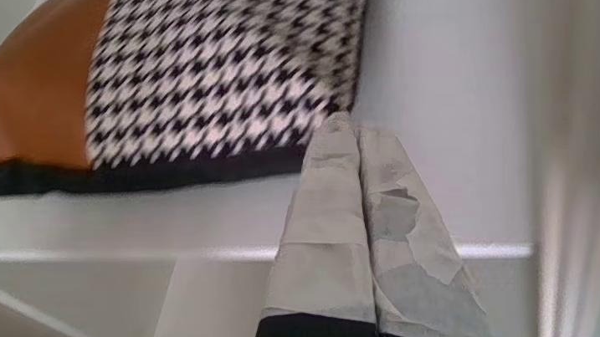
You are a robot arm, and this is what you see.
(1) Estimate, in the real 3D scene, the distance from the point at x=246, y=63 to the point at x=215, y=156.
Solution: 7.0 centimeters.
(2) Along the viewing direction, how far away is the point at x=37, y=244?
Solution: 51.8 centimeters.
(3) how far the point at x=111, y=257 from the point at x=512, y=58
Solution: 38.8 centimeters.
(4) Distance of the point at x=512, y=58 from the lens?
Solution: 45.7 centimeters.
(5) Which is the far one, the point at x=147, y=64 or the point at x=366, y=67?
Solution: The point at x=366, y=67.
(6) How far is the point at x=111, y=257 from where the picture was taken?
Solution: 48.2 centimeters.
